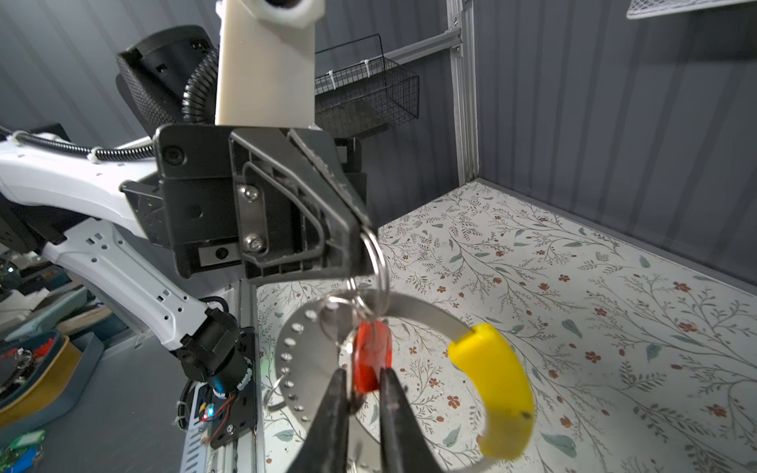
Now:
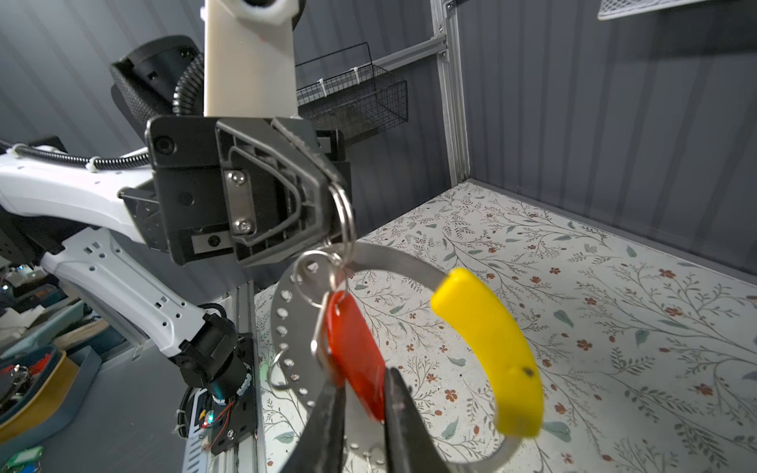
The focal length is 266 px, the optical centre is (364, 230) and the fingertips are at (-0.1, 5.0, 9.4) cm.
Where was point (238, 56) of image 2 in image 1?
[256, 59]
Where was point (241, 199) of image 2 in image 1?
[253, 215]
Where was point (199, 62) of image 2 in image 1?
[212, 59]
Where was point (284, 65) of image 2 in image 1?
[304, 69]
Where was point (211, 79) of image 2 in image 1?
[225, 83]
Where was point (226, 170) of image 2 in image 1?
[238, 184]
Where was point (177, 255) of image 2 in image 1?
[182, 267]
